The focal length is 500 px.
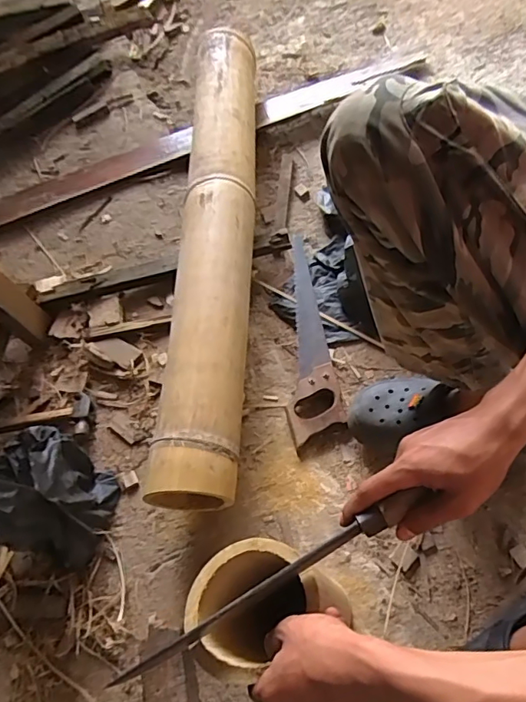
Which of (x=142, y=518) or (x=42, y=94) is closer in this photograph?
(x=142, y=518)

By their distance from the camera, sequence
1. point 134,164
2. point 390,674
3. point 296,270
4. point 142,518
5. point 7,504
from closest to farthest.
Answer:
point 390,674 < point 7,504 < point 142,518 < point 296,270 < point 134,164

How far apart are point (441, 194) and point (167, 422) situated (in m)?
0.442

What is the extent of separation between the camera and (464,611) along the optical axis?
2.016ft

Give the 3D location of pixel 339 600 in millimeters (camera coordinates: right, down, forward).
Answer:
(107, 342, 631)

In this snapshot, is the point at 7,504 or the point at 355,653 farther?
the point at 7,504

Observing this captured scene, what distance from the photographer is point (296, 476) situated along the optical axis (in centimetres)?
74.1

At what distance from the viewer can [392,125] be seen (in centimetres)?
42.0

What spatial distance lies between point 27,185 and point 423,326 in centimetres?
97.7

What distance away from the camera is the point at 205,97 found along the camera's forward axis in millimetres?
1022

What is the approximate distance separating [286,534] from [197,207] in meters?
0.540

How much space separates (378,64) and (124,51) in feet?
2.027

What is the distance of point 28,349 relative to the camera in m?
0.996

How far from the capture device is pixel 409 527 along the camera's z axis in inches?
15.03

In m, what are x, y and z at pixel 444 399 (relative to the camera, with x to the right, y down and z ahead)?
(0.268, 0.075, 0.693)

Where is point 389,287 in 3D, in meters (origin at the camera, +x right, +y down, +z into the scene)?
(0.145, -0.066, 0.550)

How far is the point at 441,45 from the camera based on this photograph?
1.230 m

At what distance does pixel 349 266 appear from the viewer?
33.22 inches

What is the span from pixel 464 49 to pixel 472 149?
1.023m

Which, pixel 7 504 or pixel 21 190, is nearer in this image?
pixel 7 504

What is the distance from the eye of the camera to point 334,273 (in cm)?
94.0

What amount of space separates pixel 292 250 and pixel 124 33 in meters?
0.787

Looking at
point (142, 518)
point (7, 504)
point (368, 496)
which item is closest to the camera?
point (368, 496)
